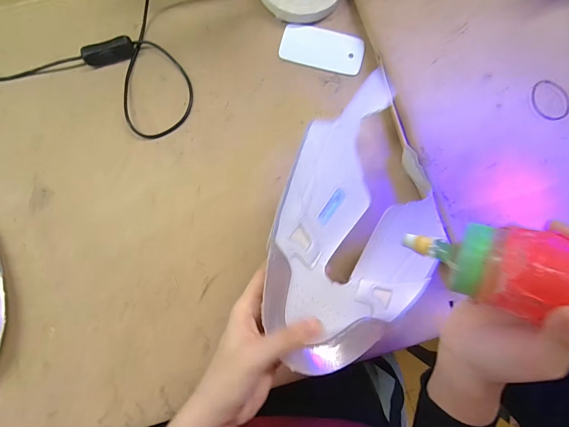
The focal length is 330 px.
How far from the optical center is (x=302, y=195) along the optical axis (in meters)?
0.280

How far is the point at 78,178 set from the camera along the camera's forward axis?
1.281 ft

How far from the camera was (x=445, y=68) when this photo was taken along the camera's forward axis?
0.379 meters

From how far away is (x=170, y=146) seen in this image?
0.395 metres

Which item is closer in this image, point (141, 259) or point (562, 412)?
point (141, 259)

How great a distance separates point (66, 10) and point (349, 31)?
0.362 m

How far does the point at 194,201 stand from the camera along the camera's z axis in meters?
0.385

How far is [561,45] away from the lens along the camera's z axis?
1.286 ft

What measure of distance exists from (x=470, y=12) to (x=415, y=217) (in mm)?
269

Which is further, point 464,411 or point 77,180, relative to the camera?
point 77,180

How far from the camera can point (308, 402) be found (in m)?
0.516

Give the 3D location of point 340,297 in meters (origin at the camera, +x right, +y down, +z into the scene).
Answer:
(0.051, 0.077, 0.299)

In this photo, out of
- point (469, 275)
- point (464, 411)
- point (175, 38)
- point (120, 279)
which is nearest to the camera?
point (469, 275)

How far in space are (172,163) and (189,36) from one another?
0.164m

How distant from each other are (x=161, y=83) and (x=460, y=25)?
36.6 centimetres

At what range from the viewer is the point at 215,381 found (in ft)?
0.831

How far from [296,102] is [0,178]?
0.360 meters

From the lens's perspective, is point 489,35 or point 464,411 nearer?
point 464,411

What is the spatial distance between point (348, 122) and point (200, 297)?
245 mm

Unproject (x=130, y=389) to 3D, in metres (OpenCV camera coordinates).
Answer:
(-0.166, 0.188, 0.353)

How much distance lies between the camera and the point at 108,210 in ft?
1.259

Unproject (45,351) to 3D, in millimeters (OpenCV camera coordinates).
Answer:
(-260, 150, 358)

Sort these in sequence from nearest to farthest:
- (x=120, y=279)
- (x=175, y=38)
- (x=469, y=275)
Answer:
(x=469, y=275)
(x=120, y=279)
(x=175, y=38)
